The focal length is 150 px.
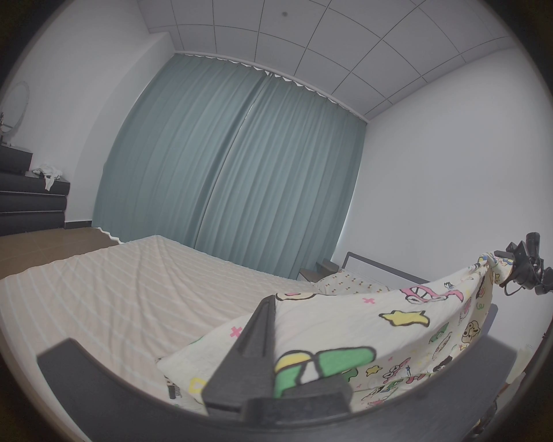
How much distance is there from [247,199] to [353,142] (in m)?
1.747

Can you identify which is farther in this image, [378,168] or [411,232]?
[378,168]

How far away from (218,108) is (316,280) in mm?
2365

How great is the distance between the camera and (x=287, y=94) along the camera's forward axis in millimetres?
1669

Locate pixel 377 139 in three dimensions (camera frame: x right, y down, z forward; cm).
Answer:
(139.4, -111.7, 164.0)

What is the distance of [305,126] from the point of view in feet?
5.703

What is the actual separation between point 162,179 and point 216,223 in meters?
0.827

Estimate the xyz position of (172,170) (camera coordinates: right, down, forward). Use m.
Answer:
(-1.159, -0.563, 1.437)

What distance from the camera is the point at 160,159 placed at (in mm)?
1397

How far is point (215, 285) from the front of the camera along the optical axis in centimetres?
84.6

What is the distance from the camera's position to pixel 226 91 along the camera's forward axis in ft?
4.919

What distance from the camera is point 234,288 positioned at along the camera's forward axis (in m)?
0.905

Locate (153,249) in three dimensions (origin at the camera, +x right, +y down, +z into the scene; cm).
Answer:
(-88.9, 21.3, 89.2)

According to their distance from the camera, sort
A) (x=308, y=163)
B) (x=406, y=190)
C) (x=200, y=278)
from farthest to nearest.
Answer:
(x=308, y=163), (x=406, y=190), (x=200, y=278)

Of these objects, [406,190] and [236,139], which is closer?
[406,190]

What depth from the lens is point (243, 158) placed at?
5.237 ft

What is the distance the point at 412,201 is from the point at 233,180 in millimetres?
1769

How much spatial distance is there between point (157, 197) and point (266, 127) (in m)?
1.522

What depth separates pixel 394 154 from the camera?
130.5 cm

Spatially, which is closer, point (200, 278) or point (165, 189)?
point (200, 278)

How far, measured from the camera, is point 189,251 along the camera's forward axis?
1.188 meters

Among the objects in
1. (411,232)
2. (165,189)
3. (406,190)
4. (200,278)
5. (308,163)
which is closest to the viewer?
(200,278)

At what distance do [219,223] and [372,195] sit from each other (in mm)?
1764
